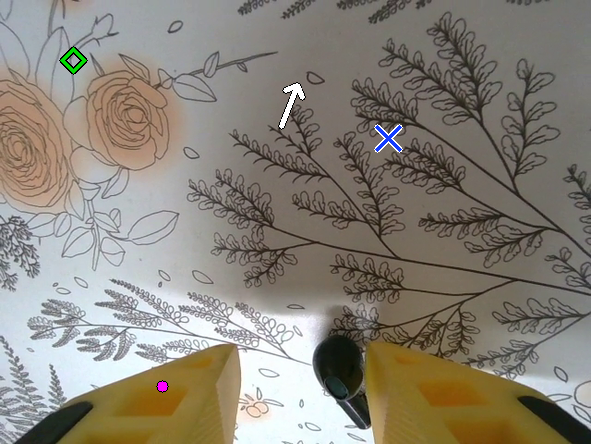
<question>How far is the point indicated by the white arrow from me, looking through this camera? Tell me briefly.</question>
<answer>That's 8.2 cm.</answer>
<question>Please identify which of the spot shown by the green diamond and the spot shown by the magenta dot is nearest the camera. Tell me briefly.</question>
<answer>The spot shown by the magenta dot, I think.</answer>
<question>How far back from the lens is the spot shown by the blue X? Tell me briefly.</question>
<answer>The camera is 8.1 cm from the spot shown by the blue X.</answer>
